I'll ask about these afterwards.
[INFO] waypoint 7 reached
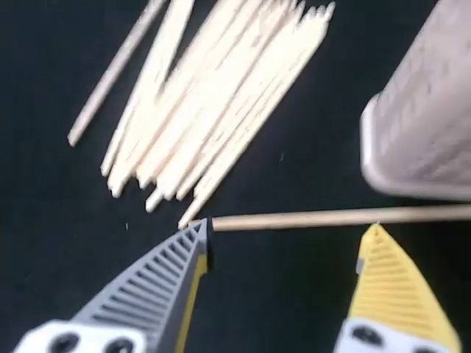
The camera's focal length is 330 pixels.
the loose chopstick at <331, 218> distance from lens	212mm
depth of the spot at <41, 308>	207mm
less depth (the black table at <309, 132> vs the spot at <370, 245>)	The spot at <370, 245>
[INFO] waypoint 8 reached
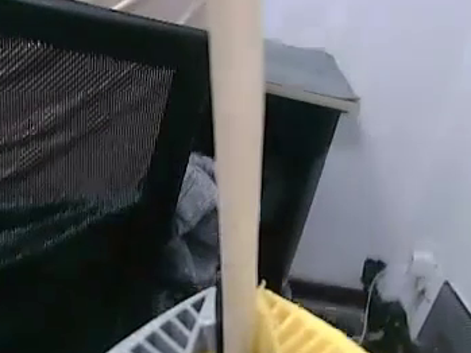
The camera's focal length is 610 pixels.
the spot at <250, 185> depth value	123mm
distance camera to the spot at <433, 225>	1450mm
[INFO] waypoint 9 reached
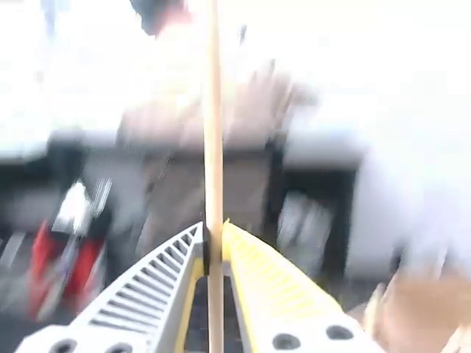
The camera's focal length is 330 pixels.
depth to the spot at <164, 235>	722mm
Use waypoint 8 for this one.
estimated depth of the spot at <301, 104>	1425mm
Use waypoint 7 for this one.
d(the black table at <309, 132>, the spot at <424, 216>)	88mm
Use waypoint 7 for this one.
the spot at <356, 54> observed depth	245mm
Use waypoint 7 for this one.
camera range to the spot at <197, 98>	237mm
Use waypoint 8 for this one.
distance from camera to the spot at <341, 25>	1514mm
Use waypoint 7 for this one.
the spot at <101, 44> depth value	260mm
